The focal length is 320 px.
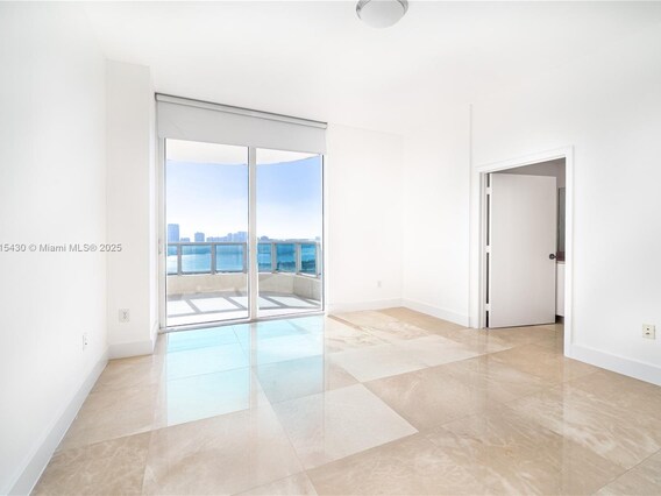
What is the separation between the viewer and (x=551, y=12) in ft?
7.73

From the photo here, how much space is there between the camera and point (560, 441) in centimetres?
181

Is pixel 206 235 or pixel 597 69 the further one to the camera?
pixel 206 235

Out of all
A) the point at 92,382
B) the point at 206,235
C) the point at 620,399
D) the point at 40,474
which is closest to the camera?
the point at 40,474

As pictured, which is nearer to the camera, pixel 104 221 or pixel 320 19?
pixel 320 19

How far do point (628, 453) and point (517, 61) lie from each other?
10.6 feet

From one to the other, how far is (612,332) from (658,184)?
4.30ft

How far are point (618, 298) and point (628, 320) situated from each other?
20cm

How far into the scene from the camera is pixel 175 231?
4306 millimetres

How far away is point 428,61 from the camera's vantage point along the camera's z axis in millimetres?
3081

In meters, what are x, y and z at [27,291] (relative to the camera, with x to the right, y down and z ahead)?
(-1.49, 0.22, 1.66)

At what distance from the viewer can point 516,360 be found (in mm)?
3068

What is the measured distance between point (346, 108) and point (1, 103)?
3523 mm

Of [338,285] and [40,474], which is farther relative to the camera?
[338,285]

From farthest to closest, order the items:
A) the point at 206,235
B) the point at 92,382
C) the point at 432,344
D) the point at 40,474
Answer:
1. the point at 206,235
2. the point at 432,344
3. the point at 92,382
4. the point at 40,474

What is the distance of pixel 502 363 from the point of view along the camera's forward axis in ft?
9.81

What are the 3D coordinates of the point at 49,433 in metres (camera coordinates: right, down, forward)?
(-1.53, 1.01, 1.83)

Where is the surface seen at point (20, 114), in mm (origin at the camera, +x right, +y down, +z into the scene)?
(-1498, -645, 1633)

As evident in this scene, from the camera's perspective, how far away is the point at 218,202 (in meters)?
4.48

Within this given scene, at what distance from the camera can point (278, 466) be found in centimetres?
169

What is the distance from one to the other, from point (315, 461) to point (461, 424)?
96 cm

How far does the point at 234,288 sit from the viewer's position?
4834 mm

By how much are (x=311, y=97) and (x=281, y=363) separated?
3091 mm
